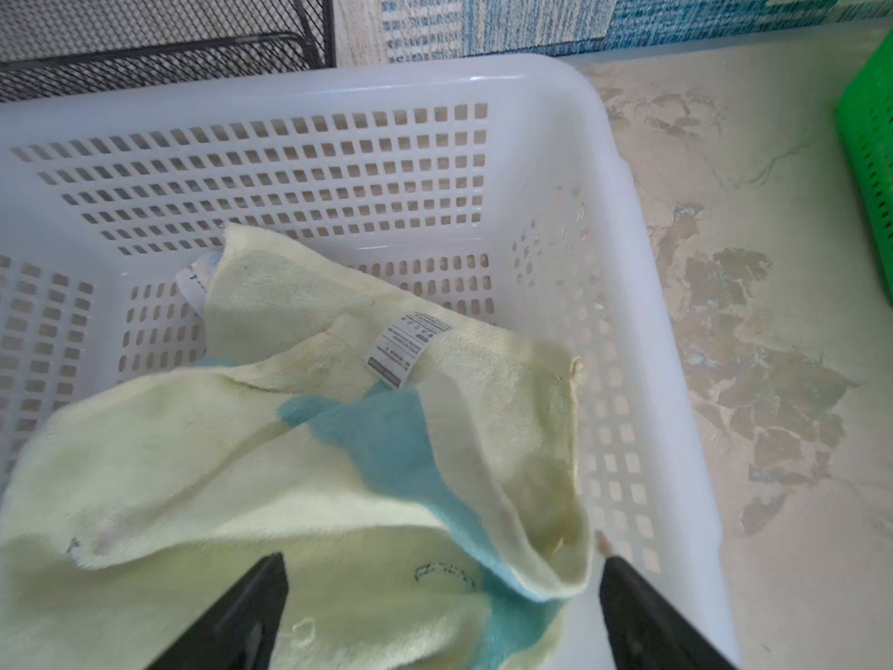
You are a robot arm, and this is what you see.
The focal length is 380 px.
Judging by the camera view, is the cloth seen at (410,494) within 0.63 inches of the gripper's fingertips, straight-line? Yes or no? no
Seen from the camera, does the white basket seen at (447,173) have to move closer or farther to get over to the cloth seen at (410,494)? closer
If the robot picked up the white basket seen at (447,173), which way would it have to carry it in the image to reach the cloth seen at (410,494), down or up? down
